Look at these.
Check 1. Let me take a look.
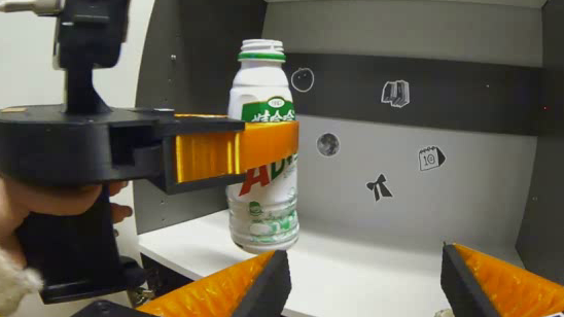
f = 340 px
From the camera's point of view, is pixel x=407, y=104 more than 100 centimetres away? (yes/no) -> no
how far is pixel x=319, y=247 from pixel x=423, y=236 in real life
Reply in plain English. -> In the real scene, pixel x=423, y=236 and pixel x=319, y=247 are separated by 16.3 centimetres, point to point.
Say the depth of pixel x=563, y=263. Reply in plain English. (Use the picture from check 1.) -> The distance between the lens and pixel x=563, y=263 is 21.0 centimetres.
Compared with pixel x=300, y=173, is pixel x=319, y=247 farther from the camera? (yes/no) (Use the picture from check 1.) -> no
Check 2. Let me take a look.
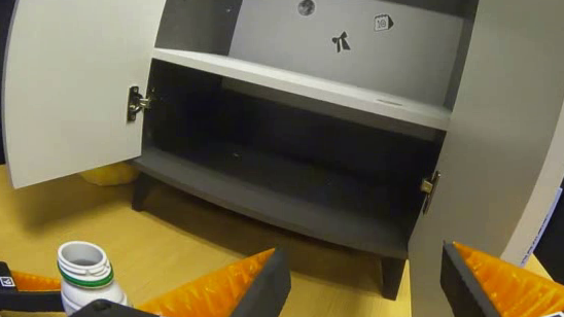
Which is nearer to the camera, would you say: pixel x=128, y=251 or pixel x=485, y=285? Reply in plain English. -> Between pixel x=128, y=251 and pixel x=485, y=285, the lens is nearest to pixel x=485, y=285.
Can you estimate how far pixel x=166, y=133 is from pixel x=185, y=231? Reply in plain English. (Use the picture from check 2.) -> Taking depth into account, pixel x=185, y=231 and pixel x=166, y=133 are 22.4 centimetres apart.
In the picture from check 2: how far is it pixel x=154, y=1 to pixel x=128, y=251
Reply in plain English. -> In the real scene, pixel x=154, y=1 and pixel x=128, y=251 are separated by 48.9 centimetres, point to point.
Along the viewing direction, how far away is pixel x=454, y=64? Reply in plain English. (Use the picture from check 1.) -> The photo places pixel x=454, y=64 at a depth of 40.9 centimetres.
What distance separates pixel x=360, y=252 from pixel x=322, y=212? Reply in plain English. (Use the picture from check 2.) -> Measured point to point, pixel x=360, y=252 and pixel x=322, y=212 are 14.4 centimetres apart.
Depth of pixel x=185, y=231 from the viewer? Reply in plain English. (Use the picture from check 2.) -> The estimated depth of pixel x=185, y=231 from the camera is 64.9 centimetres.
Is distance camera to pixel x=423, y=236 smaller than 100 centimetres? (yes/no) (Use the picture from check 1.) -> yes
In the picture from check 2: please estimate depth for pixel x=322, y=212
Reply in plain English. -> Pixel x=322, y=212 lies at roughly 57.1 centimetres from the camera.
